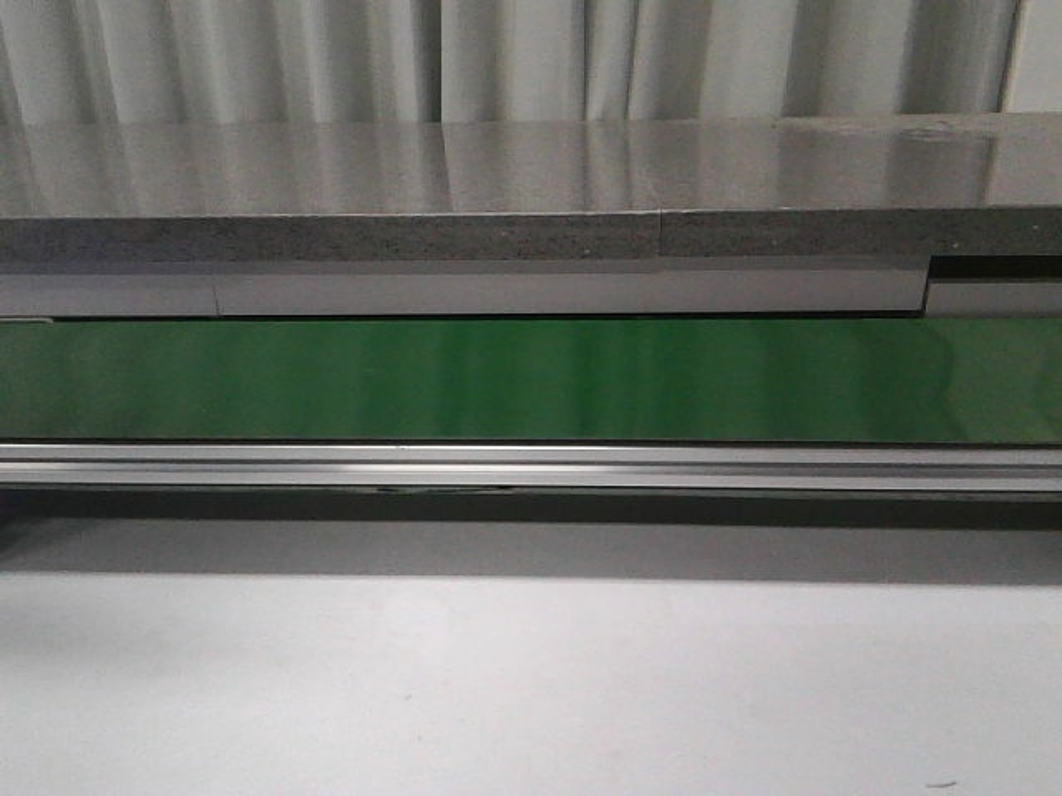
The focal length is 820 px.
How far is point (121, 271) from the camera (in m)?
0.697
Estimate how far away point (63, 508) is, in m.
0.437
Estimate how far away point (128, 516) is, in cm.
43.0
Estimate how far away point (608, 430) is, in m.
0.364
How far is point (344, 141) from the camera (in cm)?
125.9
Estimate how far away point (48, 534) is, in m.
0.413
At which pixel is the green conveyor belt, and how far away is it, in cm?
(727, 380), 40.6 cm
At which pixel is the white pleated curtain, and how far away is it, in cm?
(63, 62), 126.8 cm
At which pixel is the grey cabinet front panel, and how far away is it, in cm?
(475, 286), 69.2 cm
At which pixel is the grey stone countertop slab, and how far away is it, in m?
(979, 181), 1.212 m
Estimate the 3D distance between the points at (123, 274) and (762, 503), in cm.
56.4
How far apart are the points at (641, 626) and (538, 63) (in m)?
1.029
